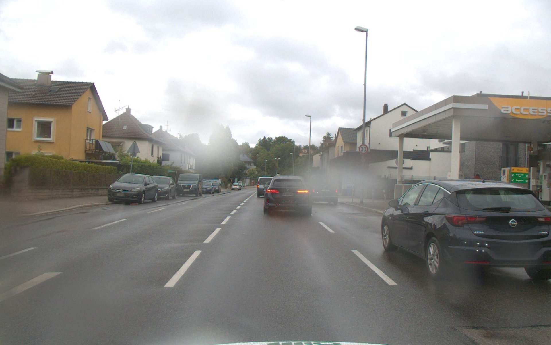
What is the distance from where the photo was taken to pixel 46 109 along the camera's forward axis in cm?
3939

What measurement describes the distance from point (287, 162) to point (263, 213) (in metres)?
2.68

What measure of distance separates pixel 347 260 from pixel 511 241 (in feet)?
9.71

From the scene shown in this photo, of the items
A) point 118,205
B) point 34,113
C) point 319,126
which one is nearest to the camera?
point 118,205

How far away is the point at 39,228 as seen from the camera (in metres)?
12.0

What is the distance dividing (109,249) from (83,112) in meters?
36.1

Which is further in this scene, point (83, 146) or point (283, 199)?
point (83, 146)

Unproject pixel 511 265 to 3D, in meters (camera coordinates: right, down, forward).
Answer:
(2.95, 1.16, 5.90)

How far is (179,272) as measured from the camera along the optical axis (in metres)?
6.97

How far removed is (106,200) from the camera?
2476 centimetres

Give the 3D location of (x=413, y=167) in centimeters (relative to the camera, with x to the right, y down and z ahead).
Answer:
(1161, -22, 4045)

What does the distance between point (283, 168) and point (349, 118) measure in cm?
1208

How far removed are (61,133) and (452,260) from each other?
39.2 m

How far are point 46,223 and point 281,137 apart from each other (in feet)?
26.9

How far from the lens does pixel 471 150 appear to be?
38570 millimetres

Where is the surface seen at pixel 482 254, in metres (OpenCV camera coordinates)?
(2.65, 1.05, 6.05)

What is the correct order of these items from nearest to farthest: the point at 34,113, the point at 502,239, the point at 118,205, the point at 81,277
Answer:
the point at 502,239
the point at 81,277
the point at 118,205
the point at 34,113

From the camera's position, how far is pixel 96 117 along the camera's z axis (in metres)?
45.6

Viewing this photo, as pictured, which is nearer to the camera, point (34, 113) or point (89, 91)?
point (34, 113)

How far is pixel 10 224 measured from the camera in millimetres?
12872

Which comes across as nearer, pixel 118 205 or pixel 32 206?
pixel 32 206

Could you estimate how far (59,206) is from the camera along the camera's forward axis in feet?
61.8

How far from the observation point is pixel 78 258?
8.05 m
